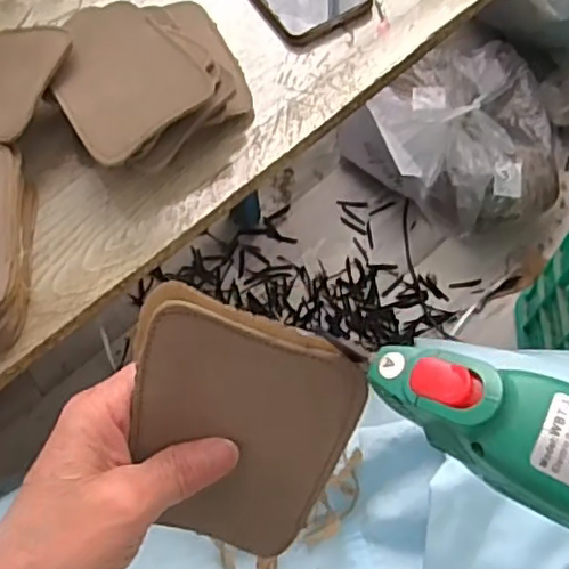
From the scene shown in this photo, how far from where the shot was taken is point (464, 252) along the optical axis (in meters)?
1.04

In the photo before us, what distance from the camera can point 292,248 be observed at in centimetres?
104.6

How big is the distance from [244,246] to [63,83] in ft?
1.98

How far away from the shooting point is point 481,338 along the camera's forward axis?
3.212 feet

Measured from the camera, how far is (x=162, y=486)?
283 mm

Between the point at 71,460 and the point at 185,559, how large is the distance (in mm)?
281

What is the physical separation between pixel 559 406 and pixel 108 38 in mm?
376

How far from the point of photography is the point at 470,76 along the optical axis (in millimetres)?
966

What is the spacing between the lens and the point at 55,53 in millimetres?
460

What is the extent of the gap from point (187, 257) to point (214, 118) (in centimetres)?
59.5

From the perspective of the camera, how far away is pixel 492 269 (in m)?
1.02

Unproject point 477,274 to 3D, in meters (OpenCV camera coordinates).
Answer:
(0.279, -0.016, 1.020)

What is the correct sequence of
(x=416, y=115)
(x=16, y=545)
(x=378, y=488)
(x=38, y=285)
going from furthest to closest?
(x=416, y=115) → (x=378, y=488) → (x=38, y=285) → (x=16, y=545)

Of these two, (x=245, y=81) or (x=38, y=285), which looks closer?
(x=38, y=285)

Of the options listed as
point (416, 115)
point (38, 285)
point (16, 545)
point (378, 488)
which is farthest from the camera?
point (416, 115)

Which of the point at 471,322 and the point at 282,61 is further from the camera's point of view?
the point at 471,322

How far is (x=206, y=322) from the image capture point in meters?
0.27

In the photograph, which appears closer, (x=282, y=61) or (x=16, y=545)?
(x=16, y=545)

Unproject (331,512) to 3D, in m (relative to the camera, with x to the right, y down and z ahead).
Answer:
(0.031, 0.150, 0.483)

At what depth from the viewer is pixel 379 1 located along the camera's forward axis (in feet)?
1.73

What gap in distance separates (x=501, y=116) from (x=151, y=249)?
0.72 metres

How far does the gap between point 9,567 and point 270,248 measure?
0.81 m

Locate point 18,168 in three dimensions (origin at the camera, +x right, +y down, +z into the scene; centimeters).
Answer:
(-17.2, -7.5, 44.4)
